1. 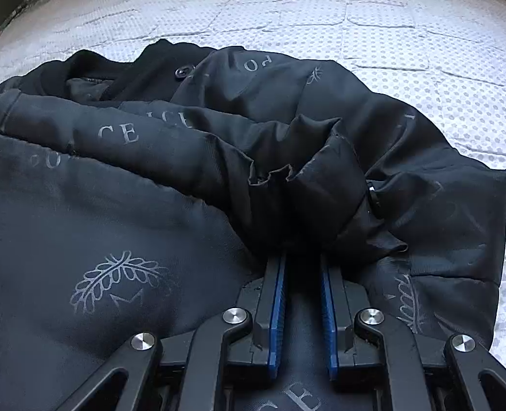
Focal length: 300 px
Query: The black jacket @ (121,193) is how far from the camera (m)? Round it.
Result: roughly 0.12 m
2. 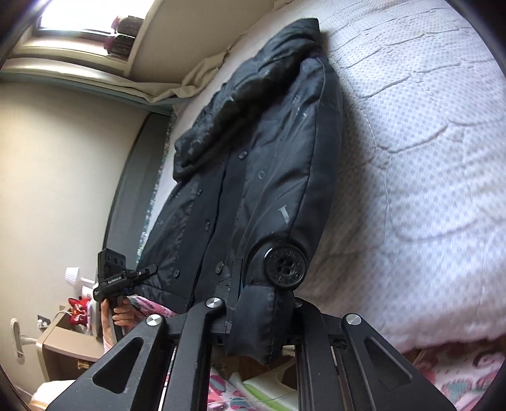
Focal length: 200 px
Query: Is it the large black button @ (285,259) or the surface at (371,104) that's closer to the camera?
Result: the large black button @ (285,259)
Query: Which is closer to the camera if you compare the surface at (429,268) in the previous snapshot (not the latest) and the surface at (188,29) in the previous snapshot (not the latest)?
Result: the surface at (429,268) in the previous snapshot (not the latest)
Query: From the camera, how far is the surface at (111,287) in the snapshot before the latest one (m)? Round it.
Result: roughly 0.10 m
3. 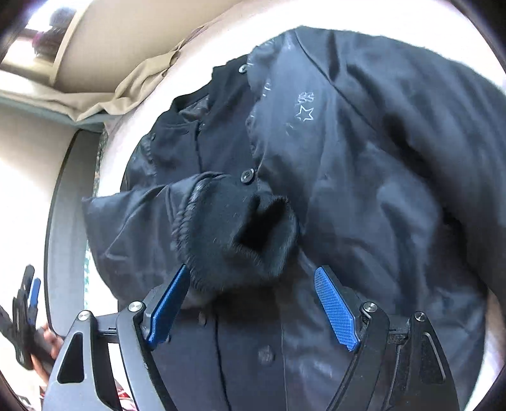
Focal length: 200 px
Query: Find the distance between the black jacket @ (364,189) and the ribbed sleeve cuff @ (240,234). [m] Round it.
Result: roughly 0.08 m
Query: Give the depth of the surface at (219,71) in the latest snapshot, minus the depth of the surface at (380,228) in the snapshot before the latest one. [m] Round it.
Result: 0.15 m
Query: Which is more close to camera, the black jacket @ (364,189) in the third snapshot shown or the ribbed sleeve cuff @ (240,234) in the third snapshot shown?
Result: the black jacket
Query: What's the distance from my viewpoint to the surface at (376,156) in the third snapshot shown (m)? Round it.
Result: roughly 0.10 m
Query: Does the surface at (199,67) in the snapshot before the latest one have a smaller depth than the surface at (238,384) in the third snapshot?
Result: no
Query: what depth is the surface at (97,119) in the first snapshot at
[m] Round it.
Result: roughly 0.13 m
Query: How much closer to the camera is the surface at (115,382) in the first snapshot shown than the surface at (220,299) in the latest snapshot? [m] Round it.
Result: 0.11 m
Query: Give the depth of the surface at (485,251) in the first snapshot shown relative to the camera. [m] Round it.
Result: roughly 0.10 m
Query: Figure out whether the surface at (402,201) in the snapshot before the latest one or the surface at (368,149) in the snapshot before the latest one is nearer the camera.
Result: the surface at (402,201) in the snapshot before the latest one
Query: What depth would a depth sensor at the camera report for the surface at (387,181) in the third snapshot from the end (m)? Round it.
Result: roughly 0.11 m
